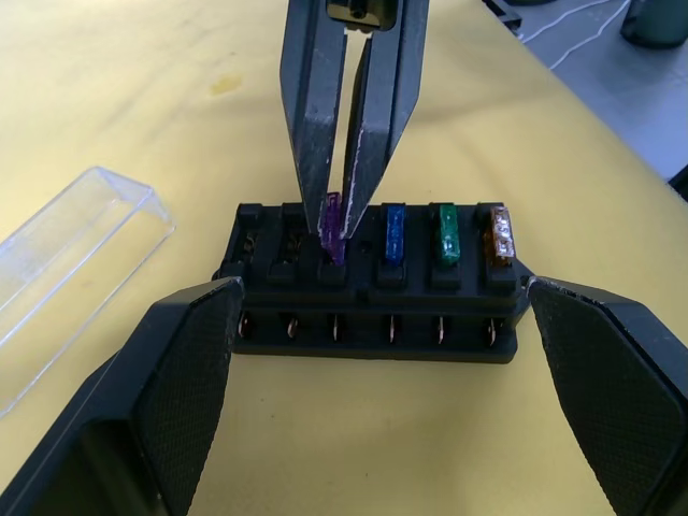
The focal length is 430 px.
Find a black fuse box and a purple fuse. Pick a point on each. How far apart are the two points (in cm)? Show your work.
Black fuse box: pixel (421, 309), depth ≈ 13.0 cm
Purple fuse: pixel (333, 244), depth ≈ 12.7 cm
Difference across the image ≈ 3.3 cm
Depth difference = 13.0 - 12.7 = 0.3 cm
Total distance = sqrt(difference across the image^2 + depth difference^2) = sqrt(3.3^2 + 0.3^2) = 3.3 cm
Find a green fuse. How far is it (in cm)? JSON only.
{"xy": [447, 231], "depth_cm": 13.2}
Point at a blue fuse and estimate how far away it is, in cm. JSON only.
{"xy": [395, 210], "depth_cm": 13.8}
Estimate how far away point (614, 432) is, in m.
0.070
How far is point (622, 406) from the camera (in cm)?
6.8
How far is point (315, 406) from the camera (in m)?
0.139
